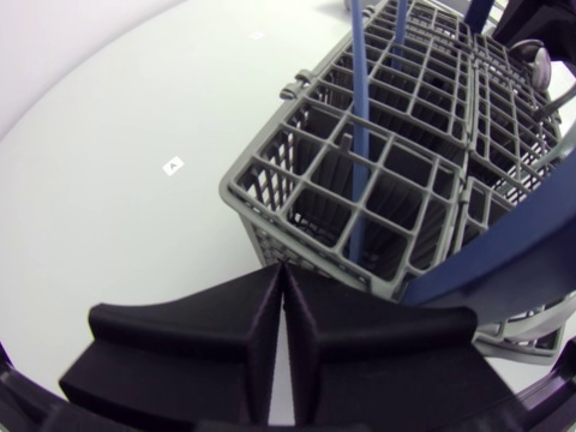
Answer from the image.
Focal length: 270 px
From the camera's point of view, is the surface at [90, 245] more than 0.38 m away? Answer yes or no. no
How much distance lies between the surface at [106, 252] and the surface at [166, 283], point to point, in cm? 6.9
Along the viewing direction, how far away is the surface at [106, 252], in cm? 19.9
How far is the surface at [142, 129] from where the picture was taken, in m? 0.255
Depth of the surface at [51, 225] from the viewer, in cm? 20.8
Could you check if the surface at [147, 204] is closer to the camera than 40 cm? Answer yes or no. yes
